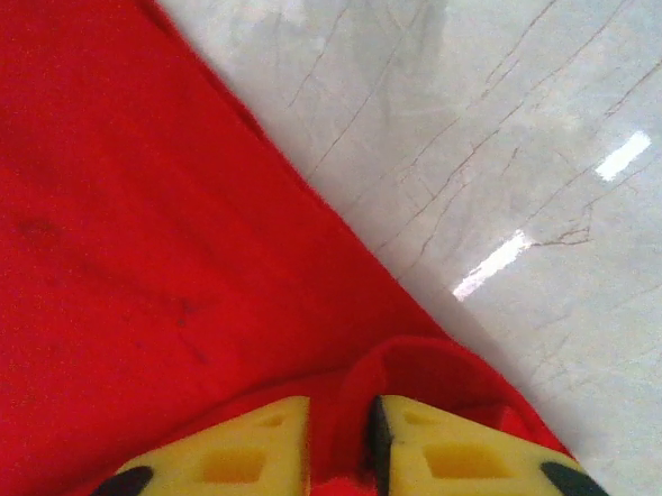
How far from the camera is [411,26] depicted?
93 millimetres

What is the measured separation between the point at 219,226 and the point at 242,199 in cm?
1.0

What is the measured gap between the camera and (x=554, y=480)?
5.7 cm

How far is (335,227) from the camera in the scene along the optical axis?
113 millimetres

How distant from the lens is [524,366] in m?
0.131

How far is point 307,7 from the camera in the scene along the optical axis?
9.3 centimetres

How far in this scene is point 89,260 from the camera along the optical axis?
0.124 m

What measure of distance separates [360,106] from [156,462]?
81mm

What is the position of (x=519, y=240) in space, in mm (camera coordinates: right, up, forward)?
(49, 2, 113)

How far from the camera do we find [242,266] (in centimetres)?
12.1

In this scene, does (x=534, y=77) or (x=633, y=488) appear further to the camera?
(x=633, y=488)

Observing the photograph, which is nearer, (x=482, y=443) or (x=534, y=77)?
(x=482, y=443)

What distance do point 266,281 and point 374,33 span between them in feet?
0.222

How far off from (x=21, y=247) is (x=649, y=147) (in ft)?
0.534

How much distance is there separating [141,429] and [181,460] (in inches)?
4.03

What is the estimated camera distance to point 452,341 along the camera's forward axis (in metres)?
0.122

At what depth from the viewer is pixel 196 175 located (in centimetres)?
11.0

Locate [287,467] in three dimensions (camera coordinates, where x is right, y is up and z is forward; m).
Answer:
(-0.006, -0.031, 0.063)

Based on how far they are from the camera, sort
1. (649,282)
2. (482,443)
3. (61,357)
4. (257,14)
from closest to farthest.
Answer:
(482,443) < (257,14) < (649,282) < (61,357)

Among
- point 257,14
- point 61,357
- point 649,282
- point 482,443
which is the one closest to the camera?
point 482,443

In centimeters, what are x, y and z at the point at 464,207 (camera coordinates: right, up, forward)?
(3.3, 1.0, 11.0)

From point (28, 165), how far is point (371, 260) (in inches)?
3.56

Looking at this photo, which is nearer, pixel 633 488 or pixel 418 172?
pixel 418 172
